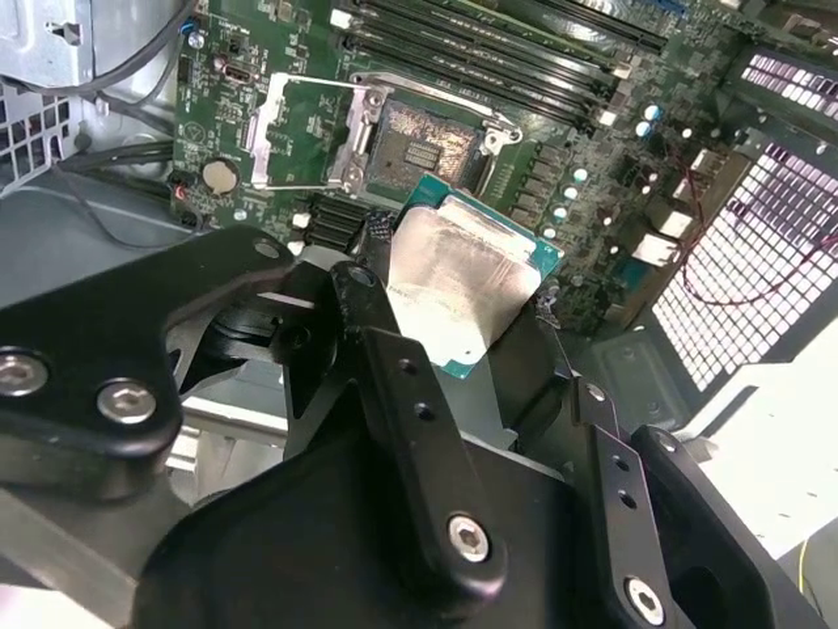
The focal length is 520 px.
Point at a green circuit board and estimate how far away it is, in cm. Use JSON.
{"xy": [263, 38], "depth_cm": 27.5}
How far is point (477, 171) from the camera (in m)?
0.311
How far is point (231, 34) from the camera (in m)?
0.273
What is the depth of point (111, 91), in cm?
30.6
